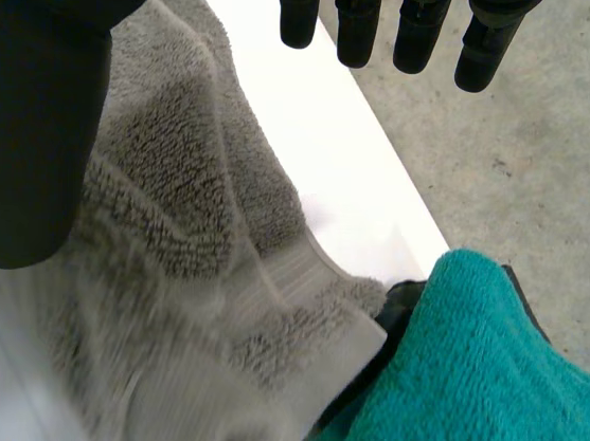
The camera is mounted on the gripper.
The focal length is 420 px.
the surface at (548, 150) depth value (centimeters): 52.1
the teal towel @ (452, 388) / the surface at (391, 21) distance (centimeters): 53.1
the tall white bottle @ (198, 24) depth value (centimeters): Not found
